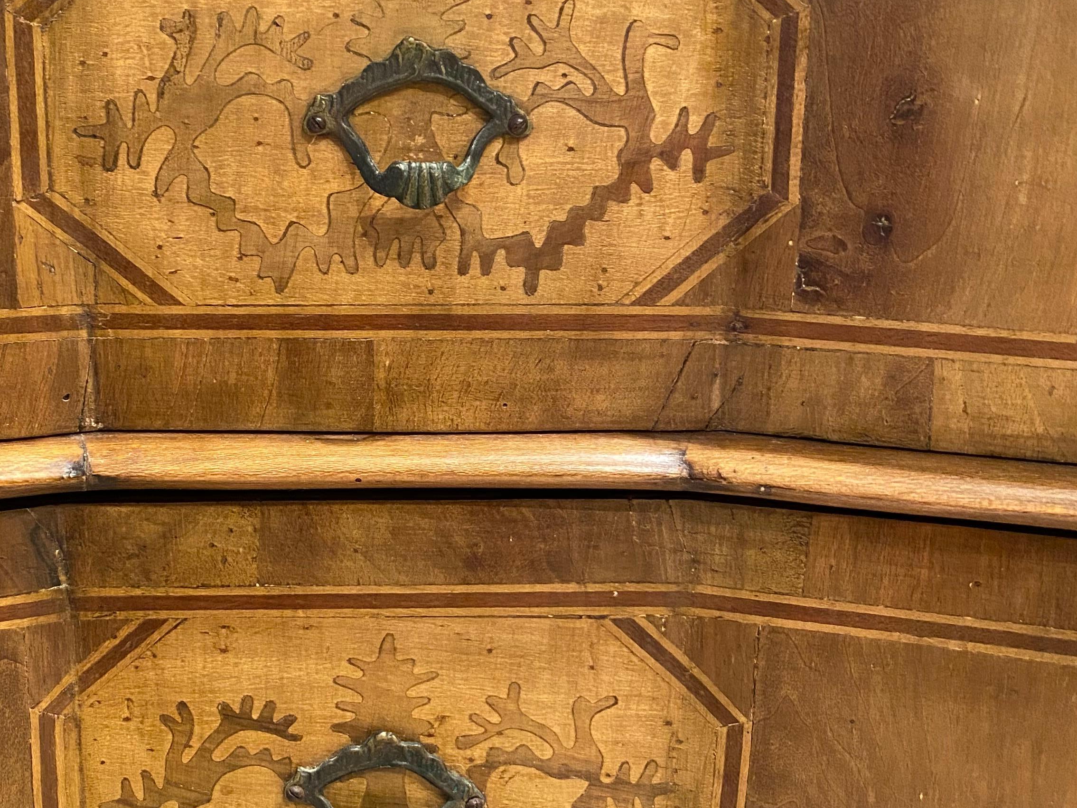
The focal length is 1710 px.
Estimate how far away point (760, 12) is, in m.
0.724
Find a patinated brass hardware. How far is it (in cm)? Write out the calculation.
Location: (399, 77)
Edges: (304, 121), (528, 121)
Size in the image = 528 - 304 = 224 px
True size ~ 9.5 cm
Distance = focal length * true size / size in the image = 1710 * 9.5 / 224 = 72.5 cm
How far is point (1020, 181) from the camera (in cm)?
71.1
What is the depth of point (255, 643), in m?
0.792
